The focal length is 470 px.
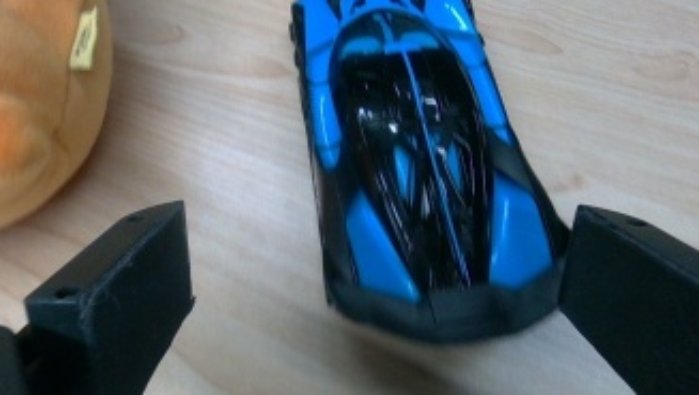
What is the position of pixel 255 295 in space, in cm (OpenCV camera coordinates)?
(-3.0, 3.1, 14.4)

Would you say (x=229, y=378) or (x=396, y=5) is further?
(x=396, y=5)

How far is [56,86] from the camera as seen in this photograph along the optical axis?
0.122 metres

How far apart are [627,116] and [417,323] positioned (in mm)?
126

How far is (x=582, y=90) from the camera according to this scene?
185 mm

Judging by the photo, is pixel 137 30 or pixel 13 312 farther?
pixel 137 30

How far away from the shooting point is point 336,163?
136 millimetres

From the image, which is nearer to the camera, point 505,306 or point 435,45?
point 505,306

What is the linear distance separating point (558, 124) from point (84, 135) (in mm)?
164

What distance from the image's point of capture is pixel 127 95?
0.181 meters

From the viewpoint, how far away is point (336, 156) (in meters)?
0.138

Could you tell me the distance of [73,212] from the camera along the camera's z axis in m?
0.157

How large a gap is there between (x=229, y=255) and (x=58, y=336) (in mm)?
91

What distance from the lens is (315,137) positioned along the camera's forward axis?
145 mm

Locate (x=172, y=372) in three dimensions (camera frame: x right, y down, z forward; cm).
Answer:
(-5.2, 5.2, 13.3)

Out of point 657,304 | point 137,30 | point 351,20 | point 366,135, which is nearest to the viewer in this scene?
point 657,304

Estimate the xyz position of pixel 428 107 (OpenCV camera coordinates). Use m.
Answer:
(0.024, -0.027, 0.141)

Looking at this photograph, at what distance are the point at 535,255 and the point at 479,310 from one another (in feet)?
0.071

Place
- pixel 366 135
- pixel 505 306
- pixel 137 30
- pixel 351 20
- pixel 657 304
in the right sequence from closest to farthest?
1. pixel 657 304
2. pixel 505 306
3. pixel 366 135
4. pixel 351 20
5. pixel 137 30

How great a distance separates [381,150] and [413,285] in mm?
41

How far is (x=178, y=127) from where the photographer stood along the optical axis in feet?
0.570

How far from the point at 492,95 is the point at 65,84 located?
127 millimetres

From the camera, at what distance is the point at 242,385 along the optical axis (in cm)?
13.2
